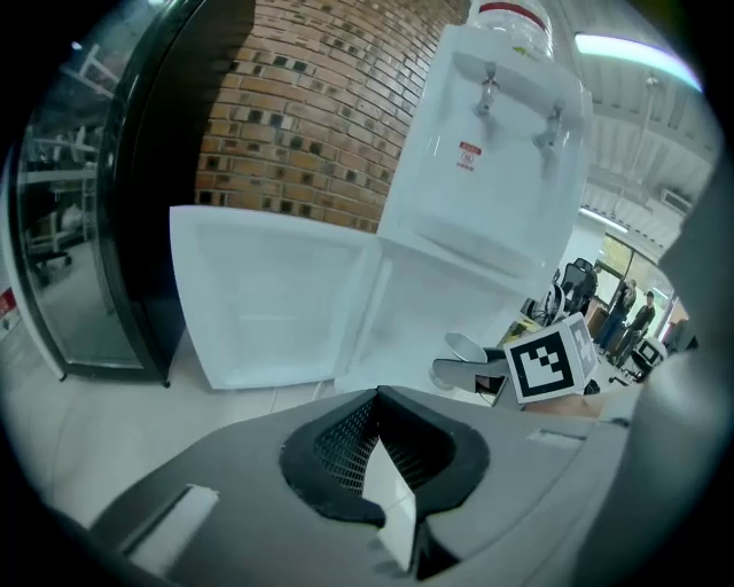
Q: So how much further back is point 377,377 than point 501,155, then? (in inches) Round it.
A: 9 inches
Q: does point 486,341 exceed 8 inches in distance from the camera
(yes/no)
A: yes
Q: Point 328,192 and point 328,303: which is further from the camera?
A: point 328,192
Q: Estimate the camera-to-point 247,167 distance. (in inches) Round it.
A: 17 inches
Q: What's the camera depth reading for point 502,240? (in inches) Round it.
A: 8 inches
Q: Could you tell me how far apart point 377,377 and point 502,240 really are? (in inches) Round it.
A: 15 inches
